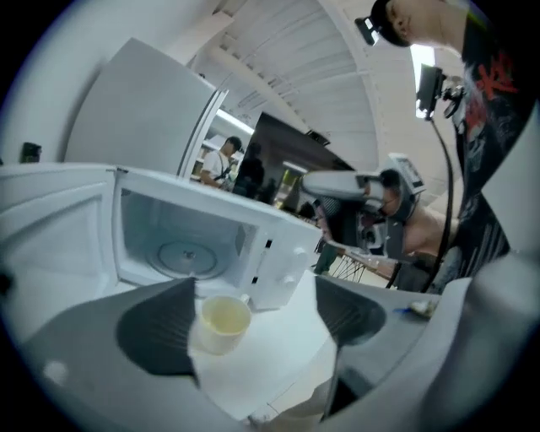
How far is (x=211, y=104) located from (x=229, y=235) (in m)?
0.62

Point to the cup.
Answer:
(220, 320)

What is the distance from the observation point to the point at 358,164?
3046 millimetres

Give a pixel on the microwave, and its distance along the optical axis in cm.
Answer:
(279, 252), 26.6 cm

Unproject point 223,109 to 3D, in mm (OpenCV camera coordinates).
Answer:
(-1280, -2725, 2621)

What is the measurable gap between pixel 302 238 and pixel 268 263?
0.10 metres

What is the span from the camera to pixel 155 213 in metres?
0.34

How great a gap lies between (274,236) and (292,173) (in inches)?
32.81

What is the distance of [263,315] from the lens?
274 millimetres

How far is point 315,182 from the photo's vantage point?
15.3cm

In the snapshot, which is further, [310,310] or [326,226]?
[310,310]

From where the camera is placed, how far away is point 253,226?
0.30 metres

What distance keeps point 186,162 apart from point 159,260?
0.42 metres

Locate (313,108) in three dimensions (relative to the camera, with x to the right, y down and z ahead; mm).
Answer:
(755, -1940, 1872)

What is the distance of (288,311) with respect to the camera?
0.31 metres

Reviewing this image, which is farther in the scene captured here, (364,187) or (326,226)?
(326,226)

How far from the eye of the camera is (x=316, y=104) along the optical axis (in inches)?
68.34

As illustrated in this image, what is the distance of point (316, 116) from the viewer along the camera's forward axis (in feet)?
6.77
